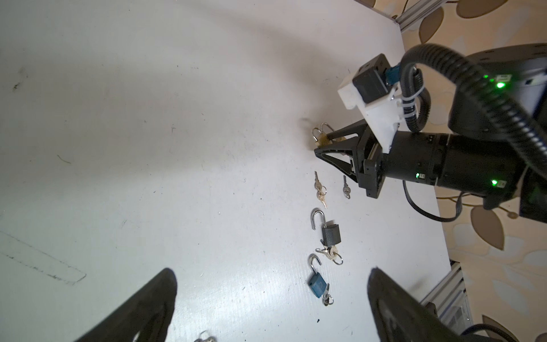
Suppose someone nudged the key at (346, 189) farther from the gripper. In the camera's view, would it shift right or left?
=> right
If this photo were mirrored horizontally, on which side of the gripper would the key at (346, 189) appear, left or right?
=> left
